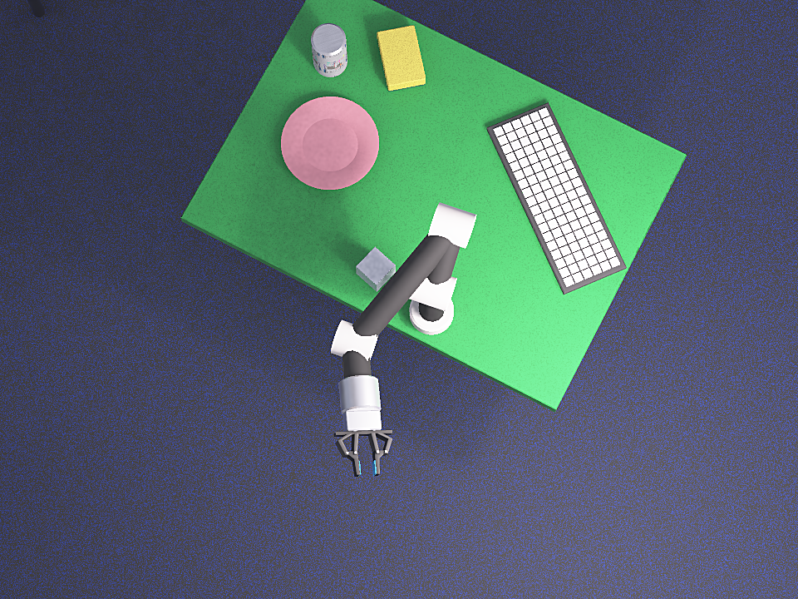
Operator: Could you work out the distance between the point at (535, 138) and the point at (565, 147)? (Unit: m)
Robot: Roughly 0.06 m.
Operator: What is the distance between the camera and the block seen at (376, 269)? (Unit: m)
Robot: The camera is 3.72 m from the block seen at (376, 269).
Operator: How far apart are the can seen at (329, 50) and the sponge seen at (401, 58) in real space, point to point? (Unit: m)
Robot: 0.16 m or so.
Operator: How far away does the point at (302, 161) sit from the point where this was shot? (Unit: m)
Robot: Approximately 3.82 m.
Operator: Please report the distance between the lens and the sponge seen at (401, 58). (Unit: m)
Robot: Looks like 3.84 m.
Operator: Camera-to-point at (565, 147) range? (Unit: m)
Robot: Roughly 3.82 m from the viewpoint.
